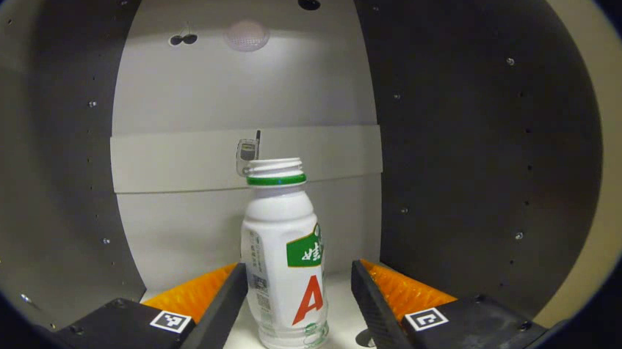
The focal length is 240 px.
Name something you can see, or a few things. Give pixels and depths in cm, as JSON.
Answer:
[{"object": "white bottle", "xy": [285, 267], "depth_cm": 13.9}]

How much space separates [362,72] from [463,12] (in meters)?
0.19

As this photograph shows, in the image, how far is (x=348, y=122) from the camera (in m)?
0.30

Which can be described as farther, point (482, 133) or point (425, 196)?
point (425, 196)

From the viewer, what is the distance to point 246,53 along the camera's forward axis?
24.4 cm

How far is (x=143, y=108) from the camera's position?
209mm

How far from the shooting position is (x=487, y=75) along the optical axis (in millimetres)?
137

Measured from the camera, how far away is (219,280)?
0.13 m

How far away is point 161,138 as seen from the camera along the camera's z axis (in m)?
0.22

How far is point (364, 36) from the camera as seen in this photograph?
29.2cm

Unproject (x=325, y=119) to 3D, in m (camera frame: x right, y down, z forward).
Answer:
(0.019, -0.079, 0.291)

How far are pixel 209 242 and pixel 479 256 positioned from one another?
0.29 m

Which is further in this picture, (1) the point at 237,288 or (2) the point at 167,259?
(2) the point at 167,259

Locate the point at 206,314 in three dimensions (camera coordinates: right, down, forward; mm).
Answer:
(-49, 80, 88)

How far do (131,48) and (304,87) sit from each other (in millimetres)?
240

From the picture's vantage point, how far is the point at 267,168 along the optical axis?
0.14 meters

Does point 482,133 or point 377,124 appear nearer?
point 482,133

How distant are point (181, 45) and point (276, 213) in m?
0.26
